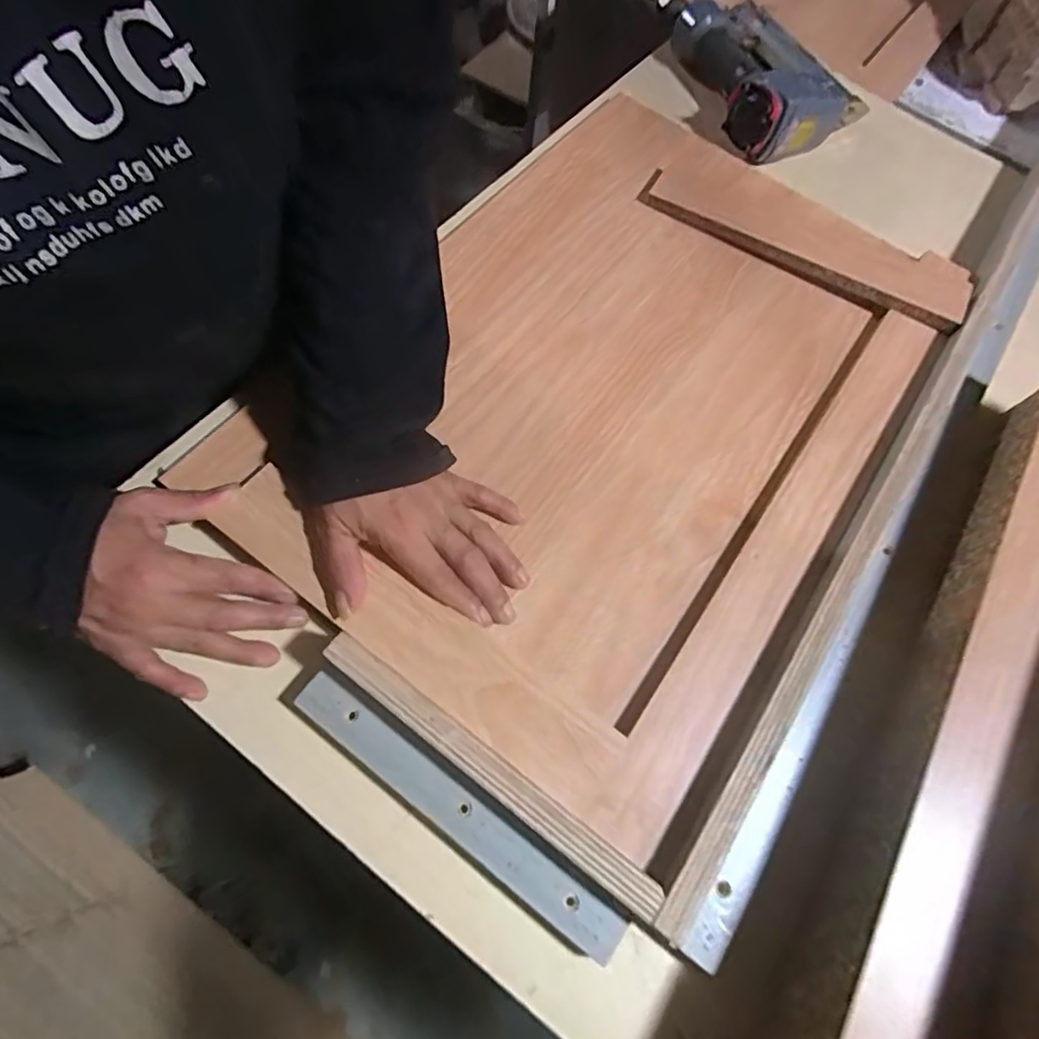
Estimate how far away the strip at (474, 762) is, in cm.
32.6
